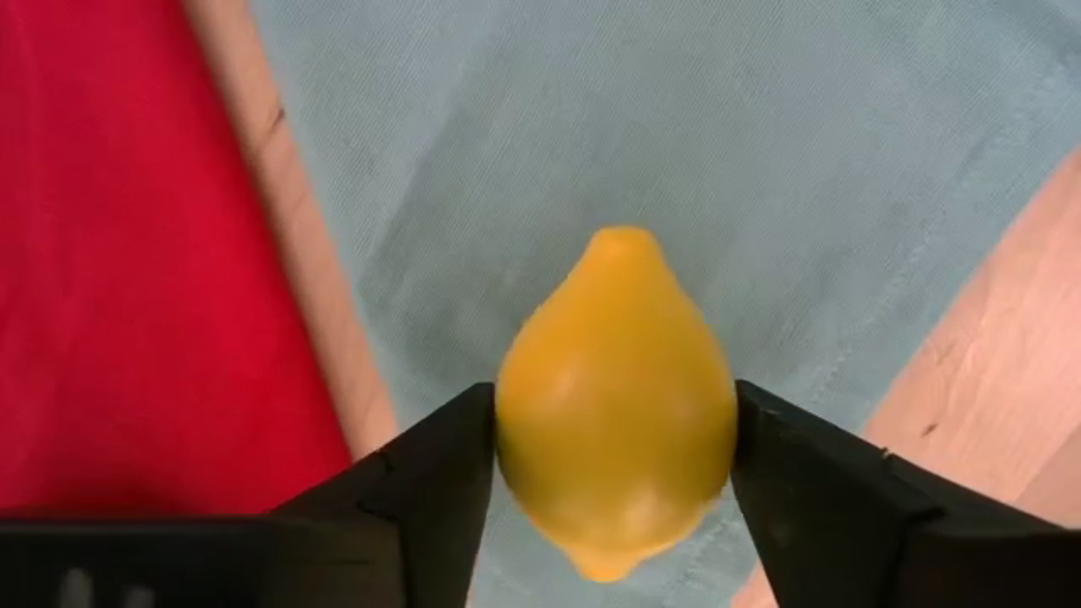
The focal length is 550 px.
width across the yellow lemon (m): 0.043
